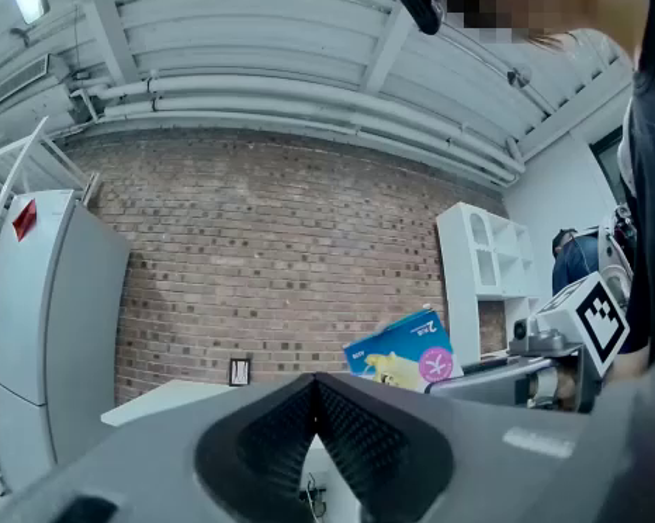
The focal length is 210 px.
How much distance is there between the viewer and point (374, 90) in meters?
1.317

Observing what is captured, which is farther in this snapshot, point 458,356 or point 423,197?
point 423,197

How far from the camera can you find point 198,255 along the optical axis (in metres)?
1.113

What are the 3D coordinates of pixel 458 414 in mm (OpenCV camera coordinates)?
(46, 51, 57)

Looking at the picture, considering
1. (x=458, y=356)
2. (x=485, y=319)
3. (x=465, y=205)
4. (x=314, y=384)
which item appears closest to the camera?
(x=314, y=384)

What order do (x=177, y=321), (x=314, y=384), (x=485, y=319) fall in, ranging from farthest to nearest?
(x=485, y=319)
(x=177, y=321)
(x=314, y=384)

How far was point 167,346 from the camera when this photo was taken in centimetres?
92.7

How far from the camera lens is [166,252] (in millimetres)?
1062

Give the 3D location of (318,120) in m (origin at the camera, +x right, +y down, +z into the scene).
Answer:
(-0.055, -1.072, 1.443)

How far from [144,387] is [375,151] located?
2.376 m

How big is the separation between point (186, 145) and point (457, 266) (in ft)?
7.020

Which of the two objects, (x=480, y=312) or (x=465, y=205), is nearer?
(x=465, y=205)

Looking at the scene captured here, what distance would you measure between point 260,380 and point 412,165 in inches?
81.08

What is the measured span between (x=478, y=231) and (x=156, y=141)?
8.299ft

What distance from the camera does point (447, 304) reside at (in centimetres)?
147.7

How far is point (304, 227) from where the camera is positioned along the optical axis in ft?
4.387

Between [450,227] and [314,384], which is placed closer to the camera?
[314,384]

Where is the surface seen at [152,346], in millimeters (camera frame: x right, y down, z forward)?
(-969, 470, 900)

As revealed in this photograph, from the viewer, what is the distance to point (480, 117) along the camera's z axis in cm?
157.8

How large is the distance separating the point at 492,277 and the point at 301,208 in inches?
55.33

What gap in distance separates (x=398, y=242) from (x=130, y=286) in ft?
5.853

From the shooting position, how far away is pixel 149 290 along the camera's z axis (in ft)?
3.205

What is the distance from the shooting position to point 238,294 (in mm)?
1116
